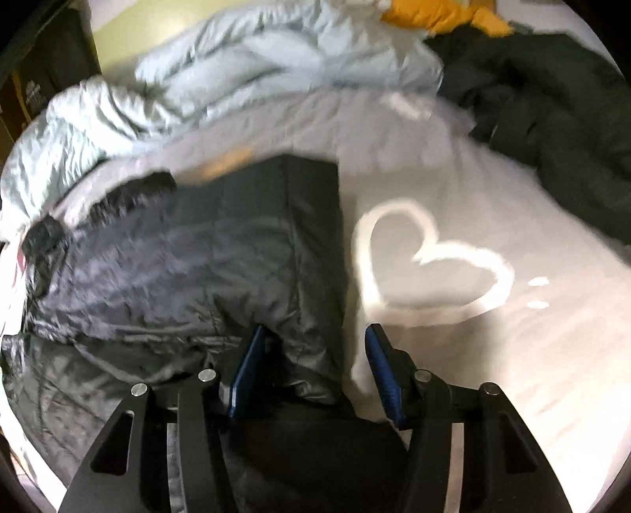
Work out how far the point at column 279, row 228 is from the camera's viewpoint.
13.3 centimeters
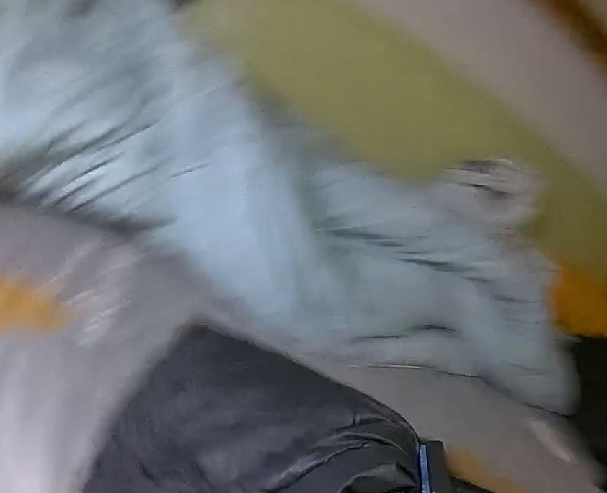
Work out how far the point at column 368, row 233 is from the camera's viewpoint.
67.7 centimeters
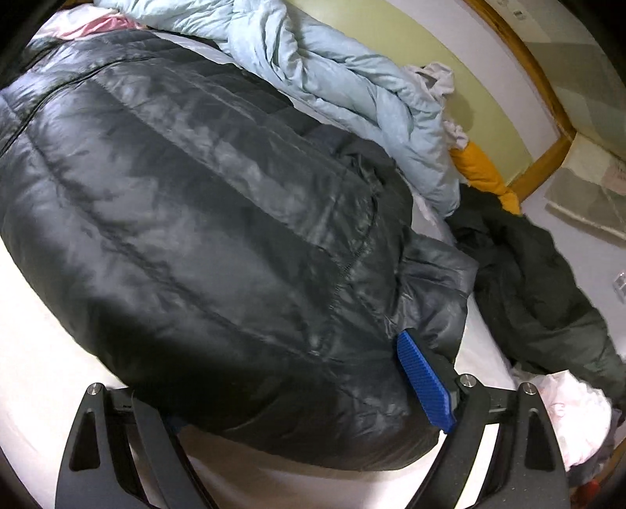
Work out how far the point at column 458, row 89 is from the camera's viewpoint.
67.4 centimeters
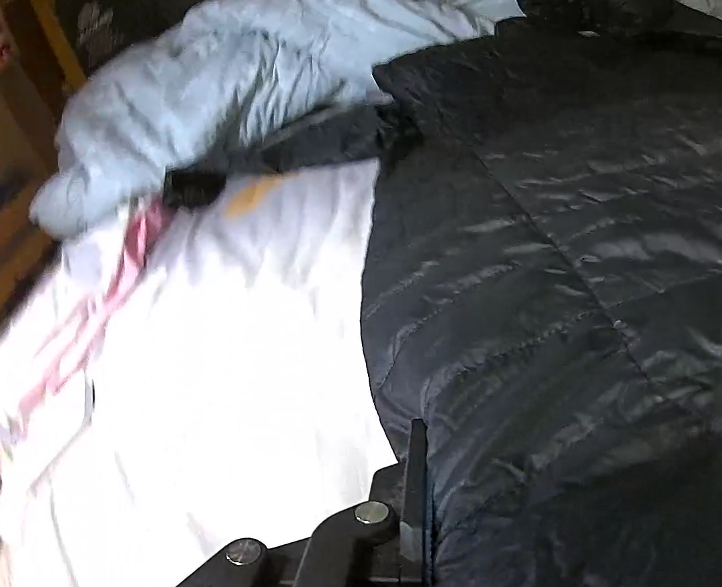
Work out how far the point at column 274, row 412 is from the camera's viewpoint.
21.6 centimeters
